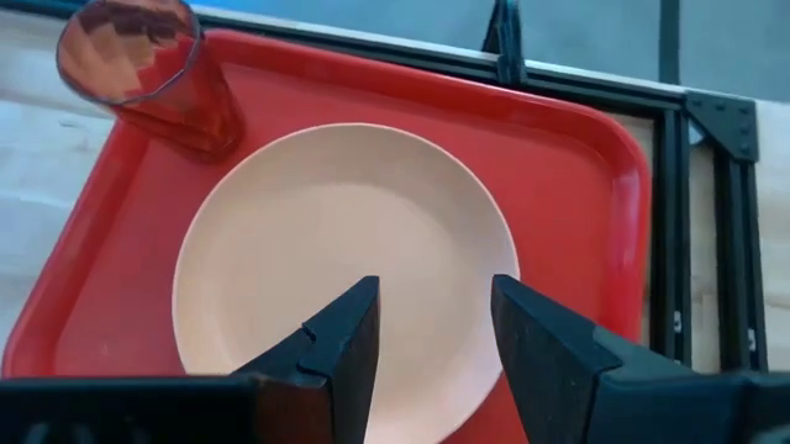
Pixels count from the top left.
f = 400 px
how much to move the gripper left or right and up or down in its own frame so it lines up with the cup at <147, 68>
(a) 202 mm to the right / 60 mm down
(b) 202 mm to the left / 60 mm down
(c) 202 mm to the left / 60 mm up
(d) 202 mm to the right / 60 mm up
(c) 202 mm to the left / 60 mm up
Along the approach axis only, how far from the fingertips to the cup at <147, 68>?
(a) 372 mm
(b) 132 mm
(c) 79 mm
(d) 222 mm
(d) 222 mm
